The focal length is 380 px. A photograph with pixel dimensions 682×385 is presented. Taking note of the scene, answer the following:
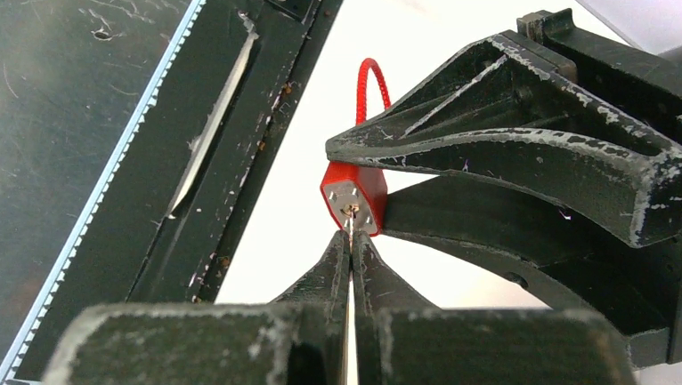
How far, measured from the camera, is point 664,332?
0.100m

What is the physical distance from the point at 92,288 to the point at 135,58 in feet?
0.772

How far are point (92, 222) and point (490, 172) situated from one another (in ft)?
1.262

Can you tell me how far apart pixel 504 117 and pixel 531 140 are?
35mm

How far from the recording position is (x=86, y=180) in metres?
0.376

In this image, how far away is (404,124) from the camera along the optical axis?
6.03 inches

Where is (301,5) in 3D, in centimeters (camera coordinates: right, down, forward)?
(-4.9, -23.3, 47.7)

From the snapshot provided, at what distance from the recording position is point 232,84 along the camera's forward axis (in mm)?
439

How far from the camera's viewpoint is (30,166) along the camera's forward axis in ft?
1.184

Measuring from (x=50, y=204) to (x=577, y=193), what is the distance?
1.402 feet

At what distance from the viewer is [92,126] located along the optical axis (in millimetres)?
382

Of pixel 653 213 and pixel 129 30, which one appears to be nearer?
pixel 653 213

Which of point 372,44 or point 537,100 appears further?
point 372,44

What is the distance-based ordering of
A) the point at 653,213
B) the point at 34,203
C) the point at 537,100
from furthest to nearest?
the point at 34,203, the point at 537,100, the point at 653,213

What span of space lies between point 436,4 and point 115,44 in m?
0.432

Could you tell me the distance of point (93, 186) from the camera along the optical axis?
37.7 cm

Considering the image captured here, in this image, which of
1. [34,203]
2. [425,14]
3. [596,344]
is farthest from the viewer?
[425,14]

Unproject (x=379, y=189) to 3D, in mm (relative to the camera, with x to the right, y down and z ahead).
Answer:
(17, -1, 170)

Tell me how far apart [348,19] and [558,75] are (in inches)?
17.83

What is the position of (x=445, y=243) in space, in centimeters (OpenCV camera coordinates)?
(4.2, 2.0, 15.2)

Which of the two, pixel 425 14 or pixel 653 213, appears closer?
pixel 653 213

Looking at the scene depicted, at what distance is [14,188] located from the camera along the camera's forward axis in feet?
1.166

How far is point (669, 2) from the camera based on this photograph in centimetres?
70.3
